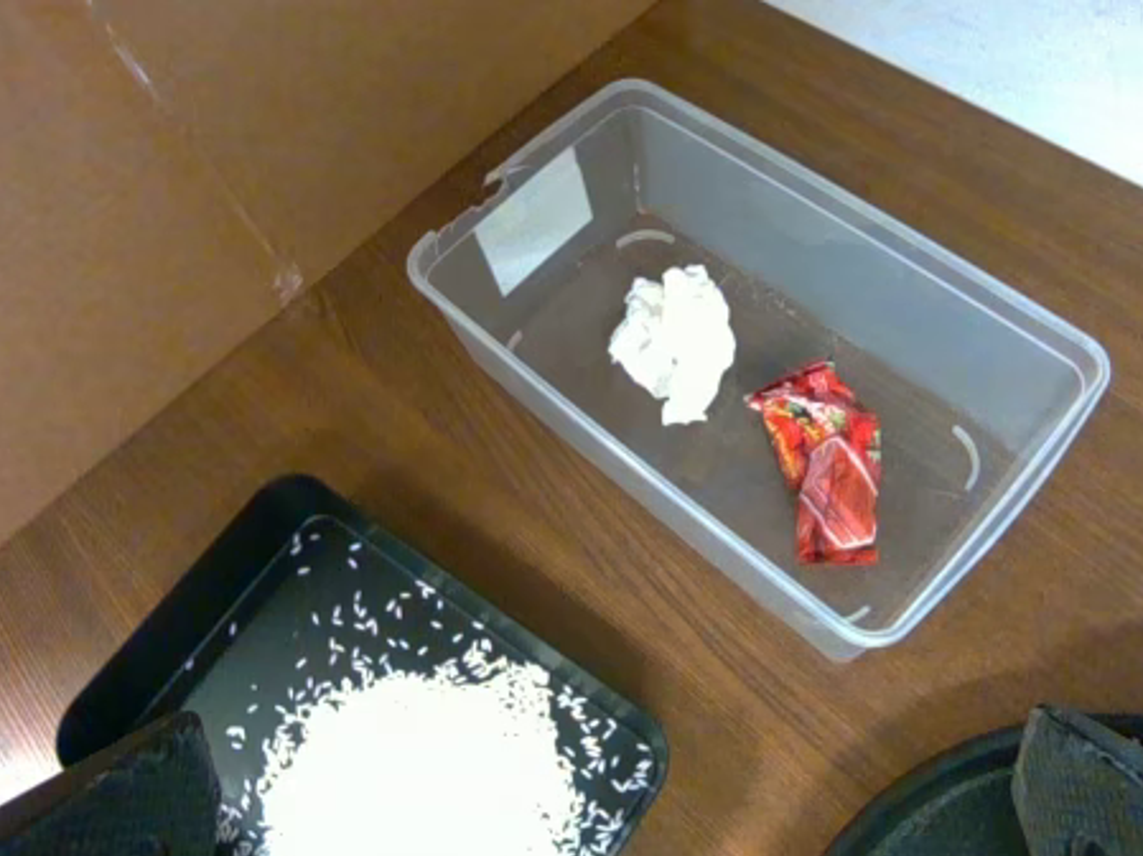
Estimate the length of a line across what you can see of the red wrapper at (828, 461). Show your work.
Actual span ≈ 11.1 cm
Opposite edges: (800, 371), (862, 565)
Span in the image = √((862 − 800)² + (565 − 371)²) = 204 px
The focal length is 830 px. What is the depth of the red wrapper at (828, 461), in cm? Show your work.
Depth = focal length × actual span / span in the image = 830 × 11.1 / 204 = 45.2 cm
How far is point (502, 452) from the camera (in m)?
0.50
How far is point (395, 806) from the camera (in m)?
0.41
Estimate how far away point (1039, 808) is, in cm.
9.0
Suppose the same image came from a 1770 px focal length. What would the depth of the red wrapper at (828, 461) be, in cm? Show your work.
Depth = focal length × actual span / span in the image = 1770 × 11.1 / 204 = 96.3 cm
